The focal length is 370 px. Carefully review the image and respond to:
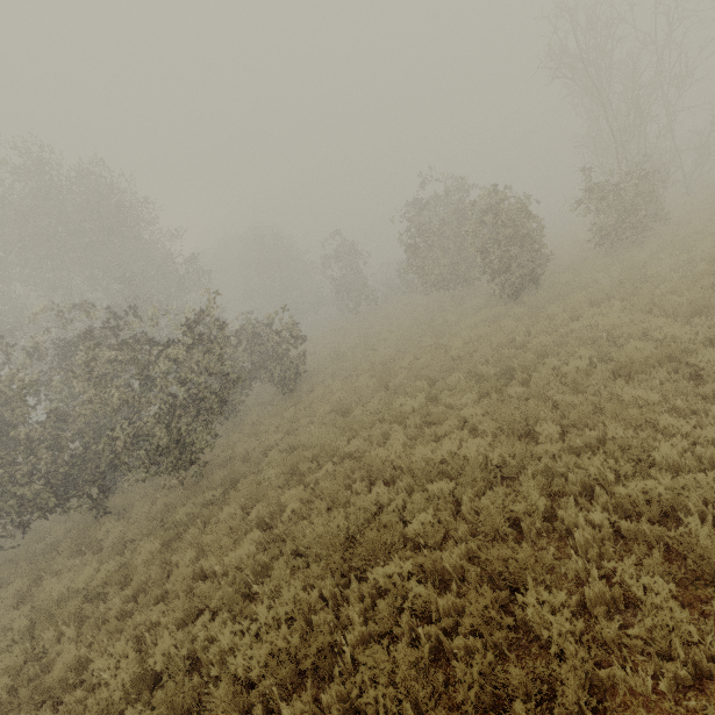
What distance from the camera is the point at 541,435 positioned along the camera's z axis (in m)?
7.16

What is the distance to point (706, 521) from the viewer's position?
430 centimetres

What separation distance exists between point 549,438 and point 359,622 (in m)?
4.03

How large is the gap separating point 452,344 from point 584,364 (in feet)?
18.6

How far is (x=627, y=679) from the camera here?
3.40 meters

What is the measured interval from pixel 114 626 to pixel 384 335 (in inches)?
632

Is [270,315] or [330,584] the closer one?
[330,584]

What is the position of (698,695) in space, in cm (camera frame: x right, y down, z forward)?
(289, 287, 316)

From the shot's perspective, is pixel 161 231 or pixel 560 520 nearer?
pixel 560 520

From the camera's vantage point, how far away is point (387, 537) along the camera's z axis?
5671 mm

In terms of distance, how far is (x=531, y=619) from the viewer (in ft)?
12.5

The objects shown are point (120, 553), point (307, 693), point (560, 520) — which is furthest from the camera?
point (120, 553)

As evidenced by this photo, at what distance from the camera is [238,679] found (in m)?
5.16

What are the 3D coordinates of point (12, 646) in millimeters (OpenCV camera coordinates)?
(-6966, 5843, 7618)

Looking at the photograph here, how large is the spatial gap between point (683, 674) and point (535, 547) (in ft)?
6.29

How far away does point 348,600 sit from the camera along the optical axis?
5.52 metres

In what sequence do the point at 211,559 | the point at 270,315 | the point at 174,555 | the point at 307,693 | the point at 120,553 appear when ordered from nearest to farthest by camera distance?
the point at 307,693
the point at 211,559
the point at 174,555
the point at 120,553
the point at 270,315

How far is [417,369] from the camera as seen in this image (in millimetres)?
12877

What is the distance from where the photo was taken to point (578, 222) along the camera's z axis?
2981 cm

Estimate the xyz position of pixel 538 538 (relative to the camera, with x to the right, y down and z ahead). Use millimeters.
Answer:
(2540, 2535, 5202)

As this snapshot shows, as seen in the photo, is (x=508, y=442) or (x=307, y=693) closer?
(x=307, y=693)
